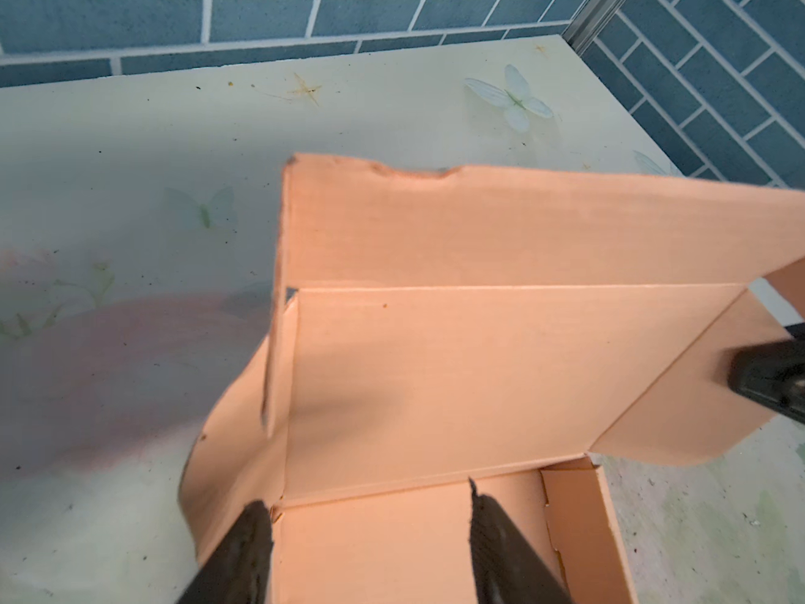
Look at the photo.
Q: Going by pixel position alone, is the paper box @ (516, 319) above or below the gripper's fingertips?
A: above
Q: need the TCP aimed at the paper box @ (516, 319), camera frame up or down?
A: up
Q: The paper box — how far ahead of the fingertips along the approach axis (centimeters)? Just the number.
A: 3.8
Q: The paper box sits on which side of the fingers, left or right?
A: right
